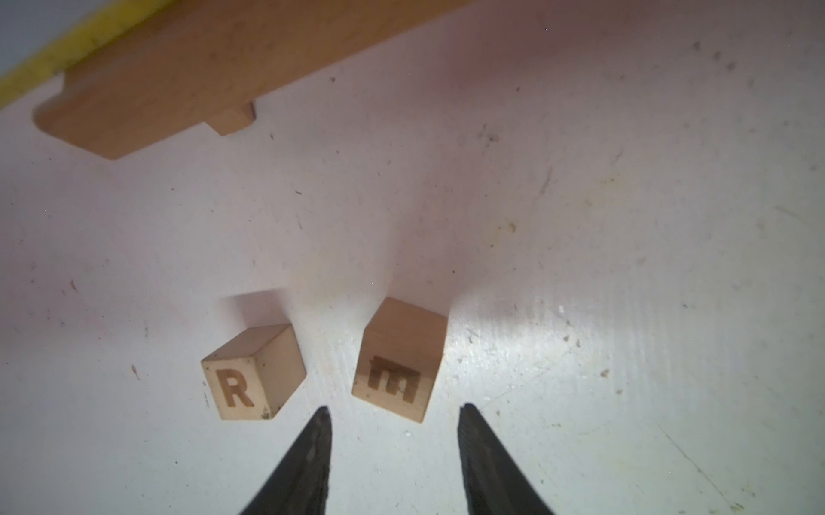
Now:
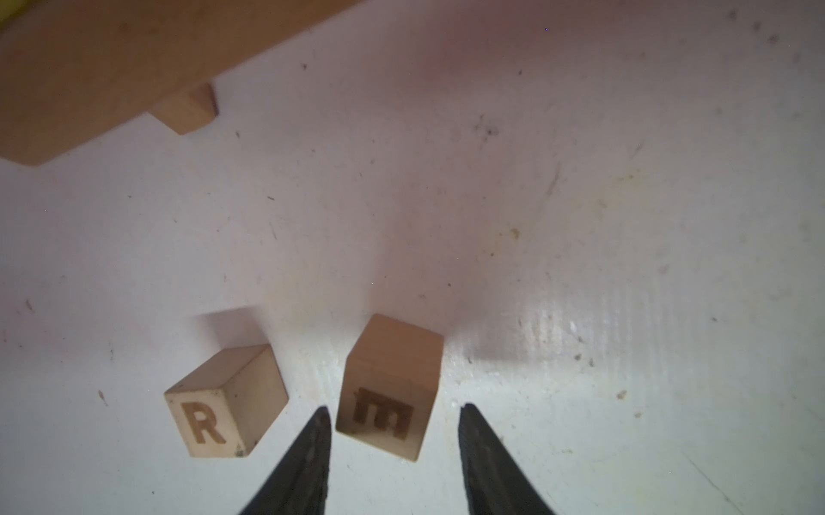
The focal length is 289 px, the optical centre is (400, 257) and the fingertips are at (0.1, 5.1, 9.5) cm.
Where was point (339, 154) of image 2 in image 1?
[360, 155]
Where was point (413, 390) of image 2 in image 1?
[420, 357]
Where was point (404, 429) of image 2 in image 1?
[412, 393]
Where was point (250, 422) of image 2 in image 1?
[275, 390]
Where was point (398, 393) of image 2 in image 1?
[408, 360]
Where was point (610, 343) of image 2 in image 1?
[594, 326]
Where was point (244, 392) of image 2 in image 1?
[270, 363]
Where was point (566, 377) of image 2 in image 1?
[556, 356]
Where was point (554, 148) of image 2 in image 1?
[547, 154]
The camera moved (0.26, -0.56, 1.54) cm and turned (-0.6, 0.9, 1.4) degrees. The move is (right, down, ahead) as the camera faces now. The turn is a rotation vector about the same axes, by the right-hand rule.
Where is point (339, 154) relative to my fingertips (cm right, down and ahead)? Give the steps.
Same point in image 1: (360, 155)
Lens distortion: small
With the camera's turn undone = (360, 155) rotated by (0.6, -0.9, -1.4) degrees = (353, 152)
Parallax in x = 353 - 339 = 14 px
Pixels from centre = 353 - 400 = -47 px
Depth = (focal length * move right - pixels from centre * move ahead) / parallax = (289 * 0.26 - (-47) * 1.54) / 14 = (75.14 - (-72.38)) / 14 = 147.52 / 14 = 10.5 cm
Right of the camera ≈ -2.2 cm
Down from the camera ≈ -3.5 cm
From the fingertips = (right, down, depth) - fingertips = (-2.2, -3.5, 10.5) - (0.1, 5.1, 9.5) = (-2.3, -8.6, 1.0) cm
Between the fingers? no
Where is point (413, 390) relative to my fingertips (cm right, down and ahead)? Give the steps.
Same point in image 1: (420, 357)
Lens distortion: small
With the camera's turn undone = (420, 357) rotated by (0.6, -0.9, -1.4) degrees = (418, 353)
Parallax in y = 353 - 390 = -37 px
Pixels from centre = 353 - 257 = 96 px
Depth = (focal length * move down - pixels from centre * move ahead) / parallax = (289 * (-0.56) - 96 * 1.54) / (-37) = (-161.84 - 147.84) / (-37) = -309.68 / (-37) = 8.4 cm
Right of the camera ≈ 0.4 cm
Down from the camera ≈ 3.6 cm
From the fingertips = (right, down, depth) - fingertips = (0.4, 3.6, 8.4) - (0.1, 5.1, 9.5) = (0.3, -1.5, -1.1) cm
Between the fingers? no
